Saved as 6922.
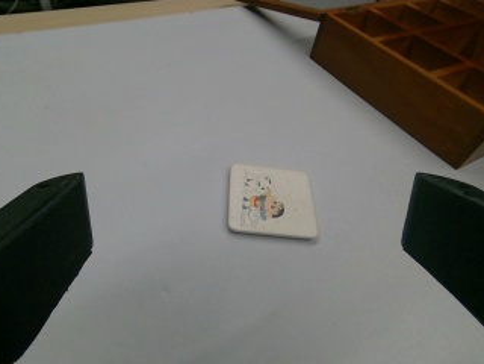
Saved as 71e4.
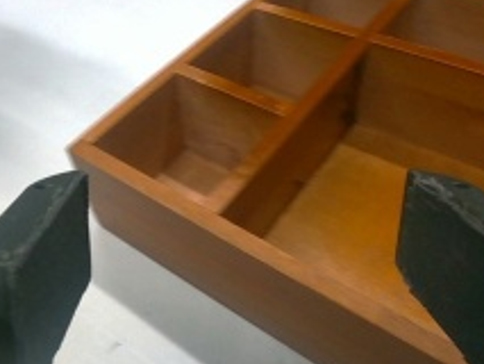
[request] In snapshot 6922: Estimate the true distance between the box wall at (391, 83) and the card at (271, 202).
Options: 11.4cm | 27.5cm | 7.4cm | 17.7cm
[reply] 17.7cm
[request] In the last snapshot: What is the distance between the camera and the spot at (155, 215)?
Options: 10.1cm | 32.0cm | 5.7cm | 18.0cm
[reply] 18.0cm
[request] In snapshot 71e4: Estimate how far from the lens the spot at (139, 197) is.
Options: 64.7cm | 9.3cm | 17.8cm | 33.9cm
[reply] 17.8cm
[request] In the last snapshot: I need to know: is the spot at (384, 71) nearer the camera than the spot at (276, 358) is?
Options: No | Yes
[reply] No
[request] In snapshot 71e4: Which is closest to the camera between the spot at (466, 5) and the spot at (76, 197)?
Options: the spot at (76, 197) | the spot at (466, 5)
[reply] the spot at (76, 197)
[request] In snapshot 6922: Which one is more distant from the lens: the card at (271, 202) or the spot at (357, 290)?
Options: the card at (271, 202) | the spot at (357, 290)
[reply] the card at (271, 202)
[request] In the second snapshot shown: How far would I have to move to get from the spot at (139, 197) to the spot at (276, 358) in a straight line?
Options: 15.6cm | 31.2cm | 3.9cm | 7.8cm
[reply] 7.8cm
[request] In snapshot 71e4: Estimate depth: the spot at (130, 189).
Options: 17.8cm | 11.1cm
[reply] 17.8cm
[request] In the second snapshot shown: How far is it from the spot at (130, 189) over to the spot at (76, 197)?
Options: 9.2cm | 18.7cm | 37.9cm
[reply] 9.2cm
